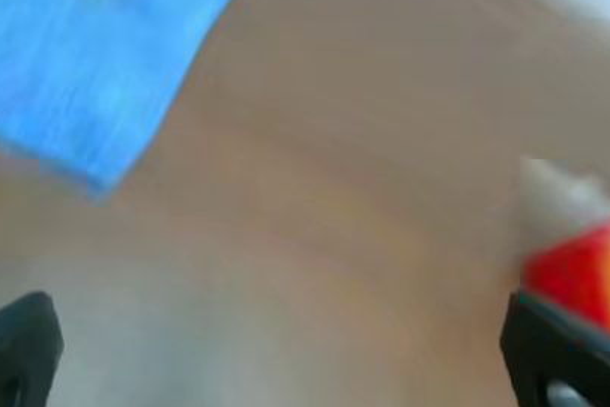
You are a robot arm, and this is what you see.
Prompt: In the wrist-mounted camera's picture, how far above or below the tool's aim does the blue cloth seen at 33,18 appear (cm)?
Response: up by 1.8 cm

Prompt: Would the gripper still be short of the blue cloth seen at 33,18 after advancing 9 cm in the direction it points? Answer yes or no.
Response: yes

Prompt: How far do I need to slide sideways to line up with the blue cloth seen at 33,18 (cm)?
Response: left by 13.8 cm

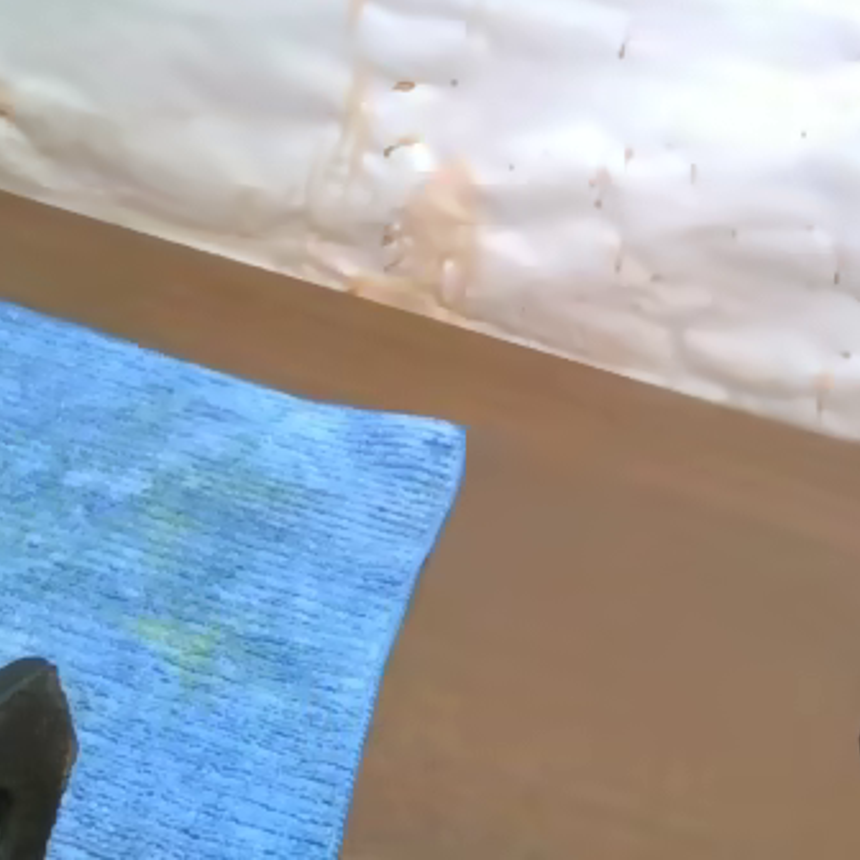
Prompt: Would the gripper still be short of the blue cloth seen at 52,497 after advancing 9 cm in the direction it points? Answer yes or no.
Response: yes

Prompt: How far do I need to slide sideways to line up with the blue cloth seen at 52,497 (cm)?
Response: left by 18.8 cm

